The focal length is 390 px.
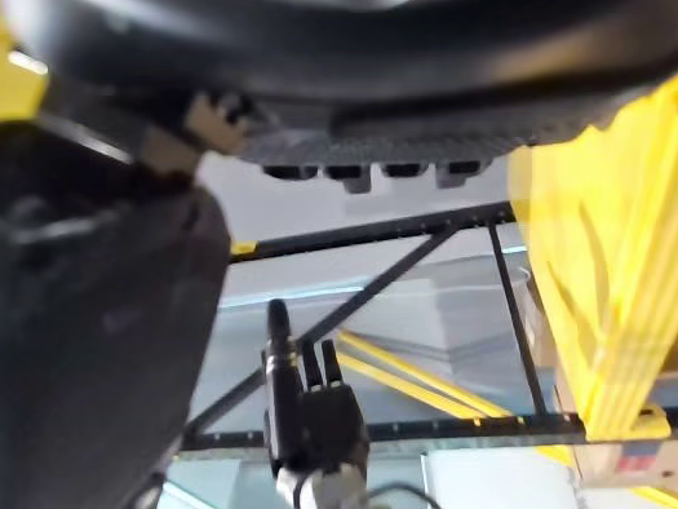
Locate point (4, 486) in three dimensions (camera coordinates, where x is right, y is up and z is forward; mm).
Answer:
(-43, -30, 49)

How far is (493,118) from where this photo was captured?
0.058 meters

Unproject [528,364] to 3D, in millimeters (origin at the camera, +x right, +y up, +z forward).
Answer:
(288, -168, 601)

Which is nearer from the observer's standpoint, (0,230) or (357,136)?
(0,230)

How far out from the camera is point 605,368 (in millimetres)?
389

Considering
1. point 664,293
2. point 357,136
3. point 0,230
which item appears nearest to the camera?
point 0,230

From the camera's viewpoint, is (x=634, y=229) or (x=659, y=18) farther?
(x=634, y=229)

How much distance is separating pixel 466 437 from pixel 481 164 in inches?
21.99

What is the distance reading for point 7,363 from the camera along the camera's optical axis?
0.044 meters

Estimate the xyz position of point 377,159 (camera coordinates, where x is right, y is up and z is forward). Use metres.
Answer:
(0.007, 0.018, 0.073)

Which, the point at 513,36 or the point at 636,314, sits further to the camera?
the point at 636,314

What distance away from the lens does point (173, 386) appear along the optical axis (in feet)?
0.231

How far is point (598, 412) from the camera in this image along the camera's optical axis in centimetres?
46.9

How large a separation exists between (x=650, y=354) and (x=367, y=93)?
40.6cm

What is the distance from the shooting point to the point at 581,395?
1.596ft

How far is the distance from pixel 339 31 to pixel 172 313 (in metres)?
0.048

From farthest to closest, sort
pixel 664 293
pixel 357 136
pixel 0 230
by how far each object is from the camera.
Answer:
pixel 664 293 → pixel 357 136 → pixel 0 230

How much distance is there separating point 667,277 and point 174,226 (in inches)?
12.99

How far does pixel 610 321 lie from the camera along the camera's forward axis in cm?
35.6

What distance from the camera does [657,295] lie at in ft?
0.938

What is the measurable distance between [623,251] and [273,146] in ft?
1.139

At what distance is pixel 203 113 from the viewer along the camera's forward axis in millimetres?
53

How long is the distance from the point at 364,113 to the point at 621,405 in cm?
53.2
